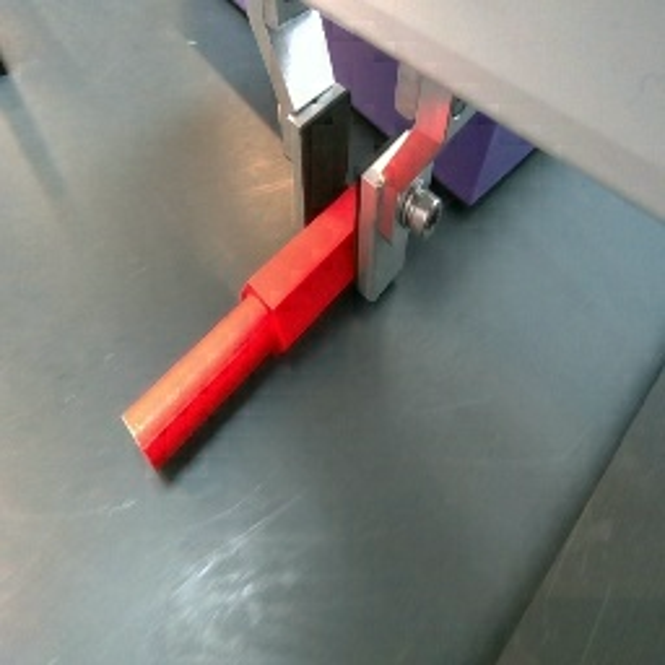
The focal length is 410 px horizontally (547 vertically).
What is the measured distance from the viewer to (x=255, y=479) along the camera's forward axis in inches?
4.60

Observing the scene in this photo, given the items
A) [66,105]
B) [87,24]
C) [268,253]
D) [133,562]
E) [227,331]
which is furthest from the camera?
[87,24]

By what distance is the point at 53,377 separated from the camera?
0.128 meters

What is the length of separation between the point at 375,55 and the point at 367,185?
72 mm

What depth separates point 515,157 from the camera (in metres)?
0.168

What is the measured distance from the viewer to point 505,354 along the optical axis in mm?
140

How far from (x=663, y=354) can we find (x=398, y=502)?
10.7cm

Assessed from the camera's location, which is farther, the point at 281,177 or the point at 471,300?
the point at 281,177

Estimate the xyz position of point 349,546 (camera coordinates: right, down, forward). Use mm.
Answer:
(7, 44, 110)

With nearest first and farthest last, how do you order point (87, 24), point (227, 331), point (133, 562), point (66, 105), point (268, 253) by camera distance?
point (133, 562) < point (227, 331) < point (268, 253) < point (66, 105) < point (87, 24)

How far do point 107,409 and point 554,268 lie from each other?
6.51 inches

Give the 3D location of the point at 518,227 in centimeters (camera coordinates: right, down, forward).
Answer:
(8.0, -3.3, 16.8)

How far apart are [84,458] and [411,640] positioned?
98 millimetres

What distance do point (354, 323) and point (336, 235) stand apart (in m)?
0.024

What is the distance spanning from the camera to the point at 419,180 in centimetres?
12.4

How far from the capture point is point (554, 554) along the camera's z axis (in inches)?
4.39

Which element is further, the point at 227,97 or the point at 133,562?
the point at 227,97

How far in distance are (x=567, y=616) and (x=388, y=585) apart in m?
0.041

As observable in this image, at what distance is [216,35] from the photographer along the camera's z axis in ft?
0.737

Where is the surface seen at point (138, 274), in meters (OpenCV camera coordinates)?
(-0.068, -0.016, 0.147)

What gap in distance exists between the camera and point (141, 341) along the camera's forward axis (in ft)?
0.443

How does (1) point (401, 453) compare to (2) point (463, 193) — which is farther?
(2) point (463, 193)

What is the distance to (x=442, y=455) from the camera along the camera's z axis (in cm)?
12.3
